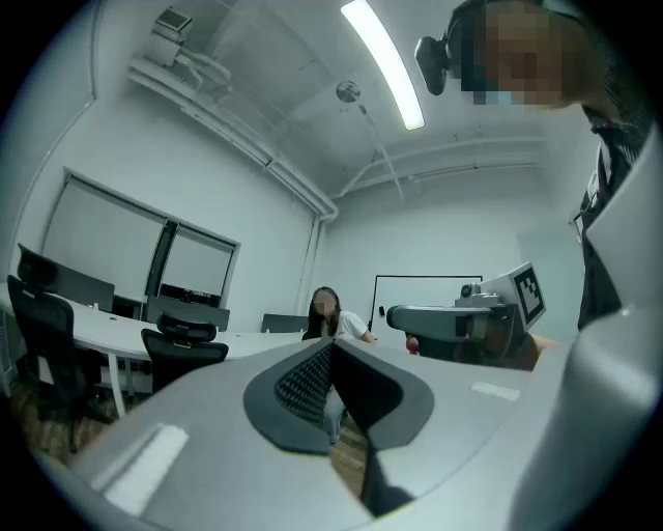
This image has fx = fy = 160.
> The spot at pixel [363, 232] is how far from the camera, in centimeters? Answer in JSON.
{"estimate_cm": 251.2}
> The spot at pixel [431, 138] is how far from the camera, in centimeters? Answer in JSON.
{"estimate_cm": 169.8}
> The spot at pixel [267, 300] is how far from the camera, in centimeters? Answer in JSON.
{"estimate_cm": 197.4}
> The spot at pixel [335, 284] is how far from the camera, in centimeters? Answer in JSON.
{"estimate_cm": 249.6}
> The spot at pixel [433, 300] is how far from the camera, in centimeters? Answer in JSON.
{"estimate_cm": 149.7}
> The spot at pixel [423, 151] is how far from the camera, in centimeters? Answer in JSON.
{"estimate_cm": 173.8}
